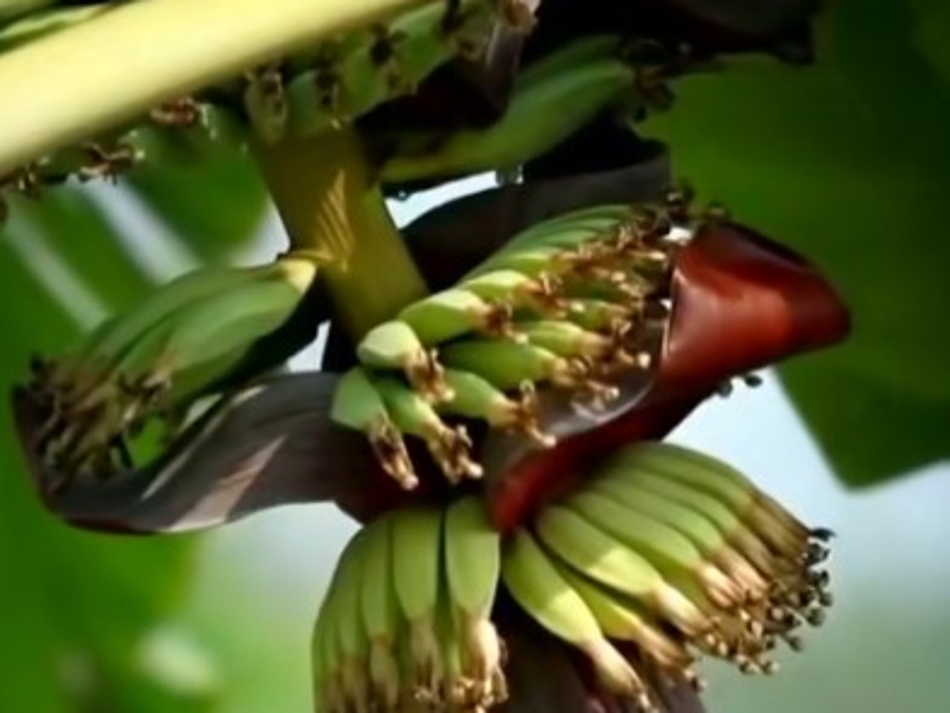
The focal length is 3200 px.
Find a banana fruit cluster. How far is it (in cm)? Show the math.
Location: (574, 583)
Edge pixels: (317, 675), (820, 530)
Size in pixels = sqrt((820 - 317)^2 + (675 - 530)^2) = 523 px
Actual size: about 20.7 cm
Distance from the camera = focal length * actual size / size in pixels = 3200 * 20.7 / 523 = 126.7 cm
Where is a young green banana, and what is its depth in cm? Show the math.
Location: (564, 612)
Edge pixels: (504, 545), (644, 702)
Size in pixels = sqrt((644 - 504)^2 + (702 - 545)^2) = 210 px
Actual size: about 8.3 cm
Distance from the camera = focal length * actual size / size in pixels = 3200 * 8.3 / 210 = 126.5 cm
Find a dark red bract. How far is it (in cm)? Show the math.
Location: (699, 351)
Edge pixels: (496, 520), (811, 264)
Size in pixels = sqrt((811 - 496)^2 + (520 - 264)^2) = 406 px
Actual size: about 16.0 cm
Distance from the camera = focal length * actual size / size in pixels = 3200 * 16.0 / 406 = 126.1 cm
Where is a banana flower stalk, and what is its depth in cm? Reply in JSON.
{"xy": [508, 484], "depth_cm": 126.9}
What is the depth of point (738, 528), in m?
1.274
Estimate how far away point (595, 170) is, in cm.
134.0
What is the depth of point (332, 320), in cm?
134.4
